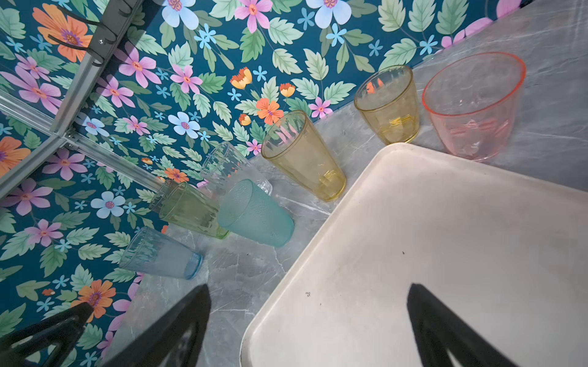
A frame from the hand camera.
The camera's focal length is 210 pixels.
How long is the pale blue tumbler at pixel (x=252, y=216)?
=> 12.7 cm.
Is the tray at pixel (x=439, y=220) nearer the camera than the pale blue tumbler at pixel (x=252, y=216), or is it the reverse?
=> The tray.
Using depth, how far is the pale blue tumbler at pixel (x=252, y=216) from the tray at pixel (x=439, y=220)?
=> 24.3 cm.
